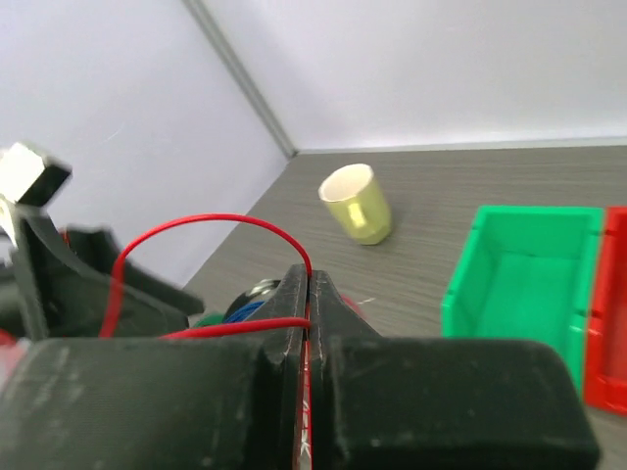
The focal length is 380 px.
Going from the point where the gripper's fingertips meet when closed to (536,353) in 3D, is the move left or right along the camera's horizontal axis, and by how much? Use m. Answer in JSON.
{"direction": "right", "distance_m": 0.023}

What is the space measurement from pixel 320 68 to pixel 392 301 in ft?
1.61

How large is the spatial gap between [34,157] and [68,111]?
49.4 cm

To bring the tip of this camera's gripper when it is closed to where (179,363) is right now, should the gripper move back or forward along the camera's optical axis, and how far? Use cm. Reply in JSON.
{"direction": "back", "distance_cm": 11.6}

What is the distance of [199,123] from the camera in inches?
33.38

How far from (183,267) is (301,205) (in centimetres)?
31.1

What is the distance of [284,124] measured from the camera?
0.97 metres

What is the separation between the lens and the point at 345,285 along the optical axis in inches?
22.76

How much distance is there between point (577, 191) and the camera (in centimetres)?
48.8

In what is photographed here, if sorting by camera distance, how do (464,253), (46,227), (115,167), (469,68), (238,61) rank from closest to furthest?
(46,227) → (464,253) → (469,68) → (115,167) → (238,61)

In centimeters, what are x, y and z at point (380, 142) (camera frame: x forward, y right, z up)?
(81.8, 14.0, 19.6)

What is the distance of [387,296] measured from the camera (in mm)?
525

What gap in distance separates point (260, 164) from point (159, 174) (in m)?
0.26

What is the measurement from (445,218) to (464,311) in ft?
0.66

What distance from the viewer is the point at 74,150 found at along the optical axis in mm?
693

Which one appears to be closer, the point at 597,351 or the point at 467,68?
the point at 597,351

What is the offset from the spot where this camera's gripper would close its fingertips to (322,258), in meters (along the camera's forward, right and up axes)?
(0.496, 0.016, -0.023)

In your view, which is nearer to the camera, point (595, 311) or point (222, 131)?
point (595, 311)

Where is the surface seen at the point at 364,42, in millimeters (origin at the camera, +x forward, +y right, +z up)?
(654, 86, 329)

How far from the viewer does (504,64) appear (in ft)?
1.80

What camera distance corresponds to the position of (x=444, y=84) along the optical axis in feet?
2.07

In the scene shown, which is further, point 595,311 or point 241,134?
point 241,134

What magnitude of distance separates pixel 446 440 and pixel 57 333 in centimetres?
27.3

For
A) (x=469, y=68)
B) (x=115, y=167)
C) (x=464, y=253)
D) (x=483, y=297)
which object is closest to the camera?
(x=464, y=253)

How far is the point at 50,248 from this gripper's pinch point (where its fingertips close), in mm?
181

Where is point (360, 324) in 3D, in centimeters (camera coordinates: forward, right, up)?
(9.0, 1.1, -2.1)

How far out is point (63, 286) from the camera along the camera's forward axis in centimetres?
24.3
